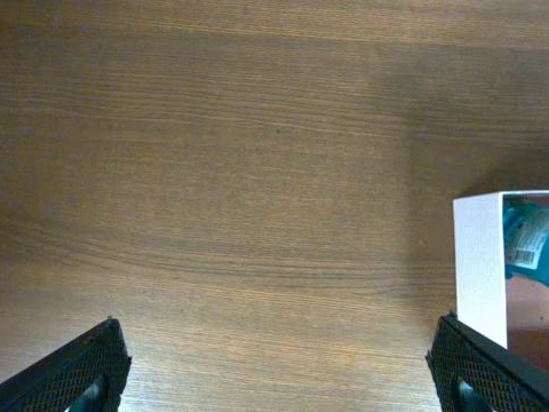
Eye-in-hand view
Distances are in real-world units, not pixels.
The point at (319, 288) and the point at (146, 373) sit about 209 mm from each other.
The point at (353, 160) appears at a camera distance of 396 mm.
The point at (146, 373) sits 404 mm from the camera.
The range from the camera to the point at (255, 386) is 393 mm.
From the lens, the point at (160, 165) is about 414 mm away.
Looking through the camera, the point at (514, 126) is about 384 mm away.
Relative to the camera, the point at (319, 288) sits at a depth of 392 mm.
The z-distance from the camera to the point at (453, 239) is 383 mm.
